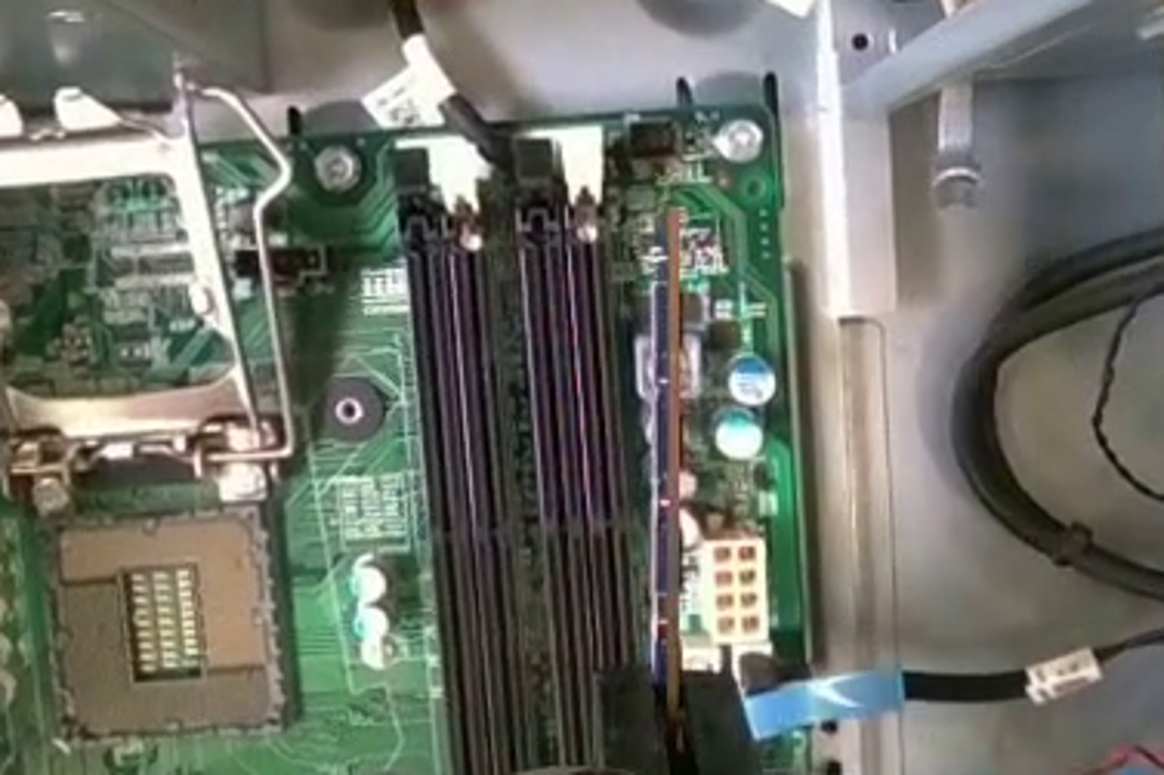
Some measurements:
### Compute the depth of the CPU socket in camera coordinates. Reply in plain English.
The scene depth at the CPU socket is 225mm.

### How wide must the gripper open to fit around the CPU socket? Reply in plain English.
The real width of the CPU socket is roughly 39mm.

